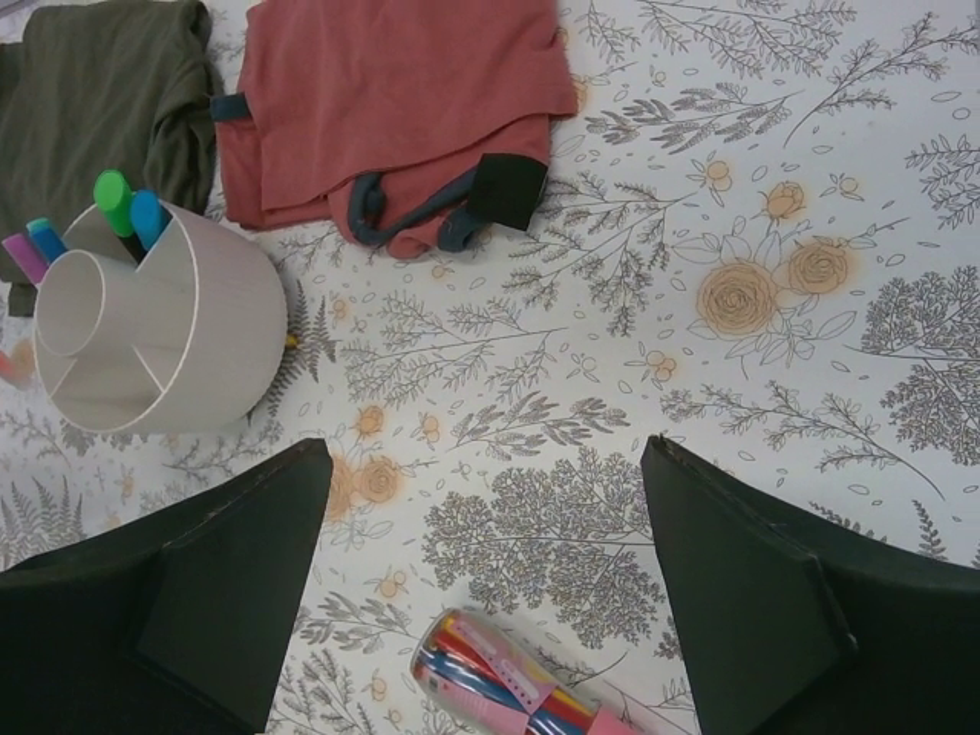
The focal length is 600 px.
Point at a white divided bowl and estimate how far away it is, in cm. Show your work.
Position in the image: (164, 345)
Edge pixels: (161, 236), (161, 432)
Span in the image = 432 - 236 = 196 px
Actual span ≈ 11.6 cm
Distance from the camera = focal length × actual span / span in the image = 600 × 11.6 / 196 = 35.5 cm
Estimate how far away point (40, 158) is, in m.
0.509
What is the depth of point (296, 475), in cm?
12.5
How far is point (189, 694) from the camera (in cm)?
8.1
